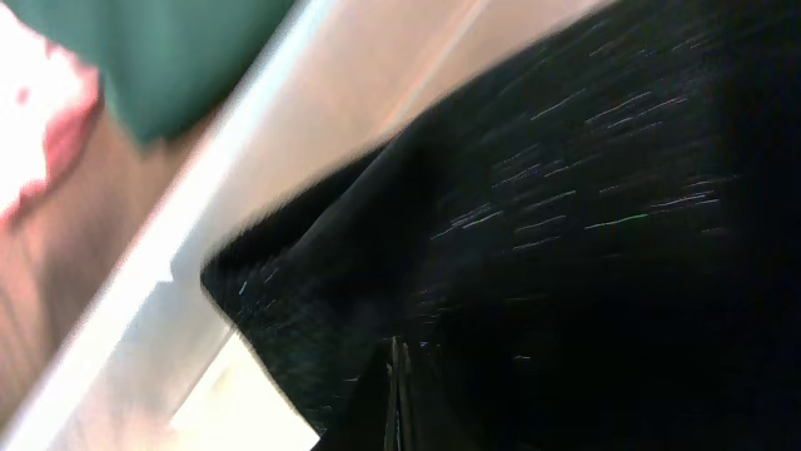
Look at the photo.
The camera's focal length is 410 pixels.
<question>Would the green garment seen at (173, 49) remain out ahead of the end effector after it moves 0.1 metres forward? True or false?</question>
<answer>true</answer>
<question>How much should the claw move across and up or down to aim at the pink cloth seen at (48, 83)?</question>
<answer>0.21 metres to the left, 0.05 metres up</answer>
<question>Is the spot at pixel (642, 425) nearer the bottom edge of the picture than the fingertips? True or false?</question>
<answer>true</answer>
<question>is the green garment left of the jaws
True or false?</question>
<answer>true</answer>
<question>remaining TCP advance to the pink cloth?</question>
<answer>0.18 metres</answer>
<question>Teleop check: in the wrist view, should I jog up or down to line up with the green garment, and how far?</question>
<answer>0.07 metres up</answer>
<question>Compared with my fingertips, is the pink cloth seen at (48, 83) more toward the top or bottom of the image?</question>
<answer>top</answer>
